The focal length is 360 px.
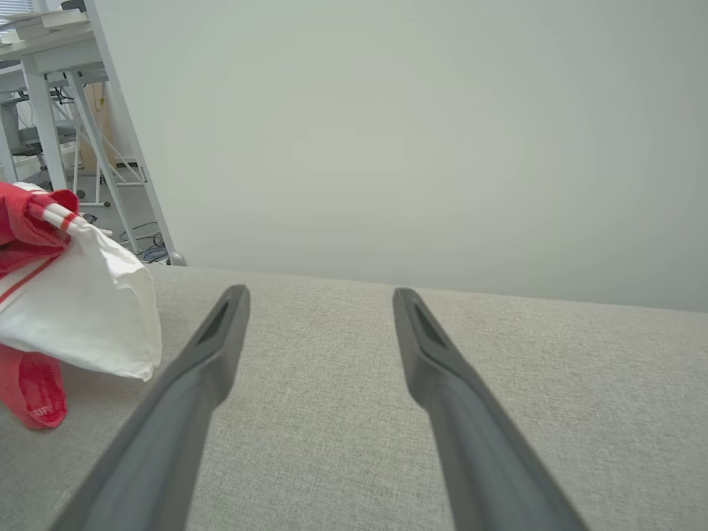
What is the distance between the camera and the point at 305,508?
21.6 cm

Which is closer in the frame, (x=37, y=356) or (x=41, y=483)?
(x=41, y=483)

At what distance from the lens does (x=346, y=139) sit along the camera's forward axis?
22.99 inches

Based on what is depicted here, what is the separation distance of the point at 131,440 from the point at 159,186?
831mm

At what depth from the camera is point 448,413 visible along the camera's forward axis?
7.5 centimetres

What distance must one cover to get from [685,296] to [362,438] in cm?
56.5

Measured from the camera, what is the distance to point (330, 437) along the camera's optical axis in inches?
10.14

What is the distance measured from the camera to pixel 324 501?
0.721ft

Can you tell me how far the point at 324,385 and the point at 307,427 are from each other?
0.04 m

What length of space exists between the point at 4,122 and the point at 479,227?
197.1 centimetres

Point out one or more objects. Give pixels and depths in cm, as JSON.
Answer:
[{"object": "garment", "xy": [29, 294], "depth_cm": 22.5}]

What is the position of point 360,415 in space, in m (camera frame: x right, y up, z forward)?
(0.004, -0.112, 0.273)

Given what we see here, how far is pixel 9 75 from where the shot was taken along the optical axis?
115.2 centimetres

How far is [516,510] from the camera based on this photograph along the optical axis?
0.06m

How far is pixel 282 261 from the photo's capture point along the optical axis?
748mm

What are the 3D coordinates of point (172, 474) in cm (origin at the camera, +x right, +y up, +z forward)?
(-3.0, -3.5, 5.7)

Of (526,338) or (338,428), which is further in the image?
(526,338)

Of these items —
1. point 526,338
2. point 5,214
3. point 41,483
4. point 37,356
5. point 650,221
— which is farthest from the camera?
point 650,221
